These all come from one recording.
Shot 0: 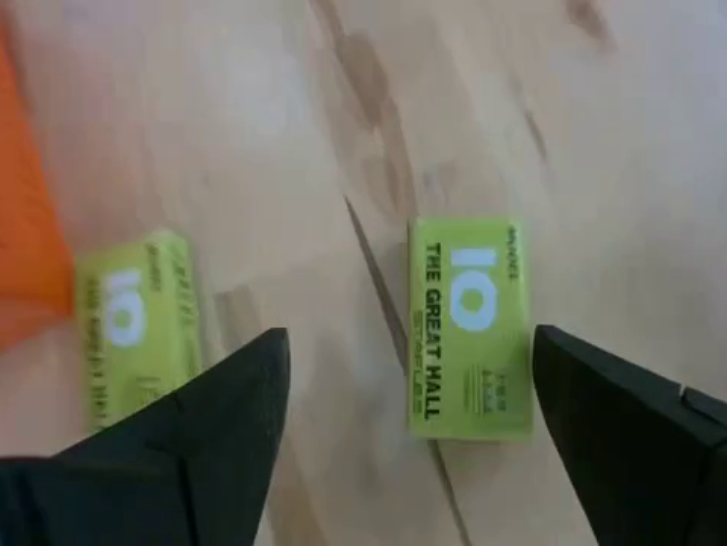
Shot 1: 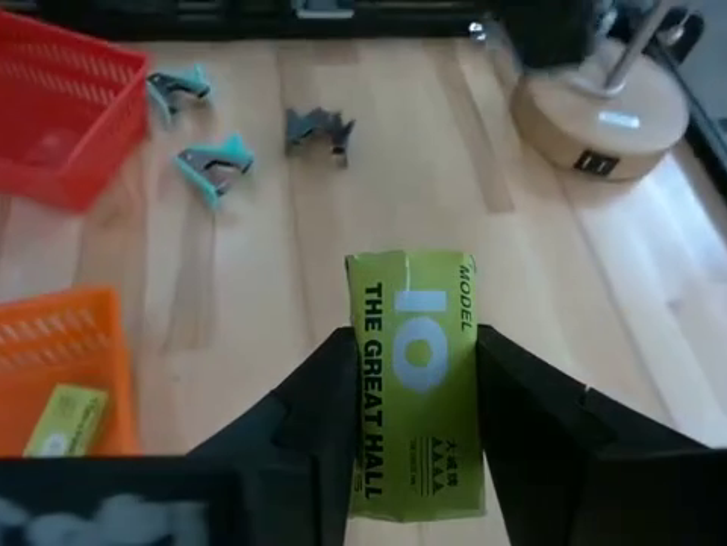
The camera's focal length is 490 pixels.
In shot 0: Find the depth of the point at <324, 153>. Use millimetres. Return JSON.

{"result_mm": 145}

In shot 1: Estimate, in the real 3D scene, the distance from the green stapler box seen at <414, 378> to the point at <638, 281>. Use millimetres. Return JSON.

{"result_mm": 319}

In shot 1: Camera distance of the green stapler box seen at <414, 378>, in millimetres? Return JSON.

{"result_mm": 97}

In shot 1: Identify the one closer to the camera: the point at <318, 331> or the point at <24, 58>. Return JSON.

{"result": "point at <318, 331>"}

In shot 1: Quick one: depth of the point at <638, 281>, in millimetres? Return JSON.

{"result_mm": 352}

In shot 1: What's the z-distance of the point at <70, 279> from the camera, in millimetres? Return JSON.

{"result_mm": 311}

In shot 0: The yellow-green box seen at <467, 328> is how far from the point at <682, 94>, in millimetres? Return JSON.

{"result_mm": 92}

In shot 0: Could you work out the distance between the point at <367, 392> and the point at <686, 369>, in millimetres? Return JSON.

{"result_mm": 79}

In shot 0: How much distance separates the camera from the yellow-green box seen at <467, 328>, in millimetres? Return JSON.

{"result_mm": 114}

